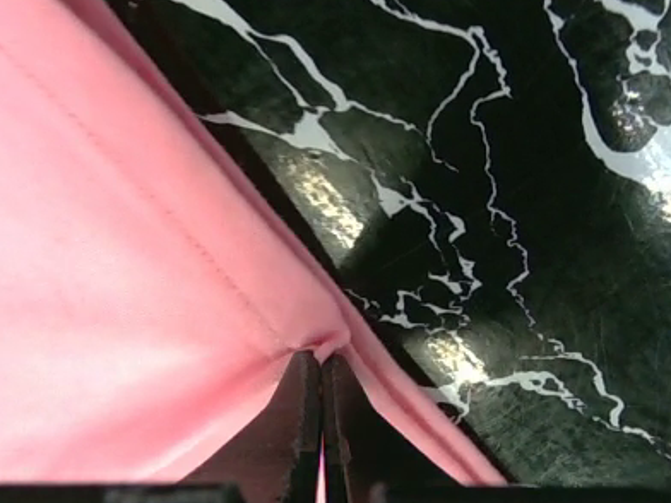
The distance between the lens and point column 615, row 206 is 0.124 m.
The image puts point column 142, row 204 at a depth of 0.147 m.
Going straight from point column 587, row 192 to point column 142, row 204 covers 0.092 m.
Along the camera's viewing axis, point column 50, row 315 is 0.169 m out.
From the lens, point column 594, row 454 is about 0.149 m away.
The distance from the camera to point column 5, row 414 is 0.192 m.
